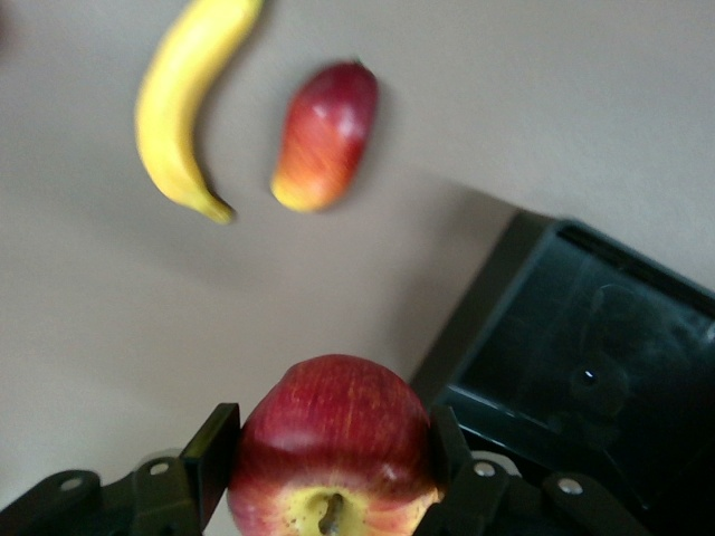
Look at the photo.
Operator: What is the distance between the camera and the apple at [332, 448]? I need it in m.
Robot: 0.126
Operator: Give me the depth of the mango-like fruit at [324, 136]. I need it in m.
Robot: 0.312
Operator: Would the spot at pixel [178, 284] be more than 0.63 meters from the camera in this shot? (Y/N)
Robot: N.
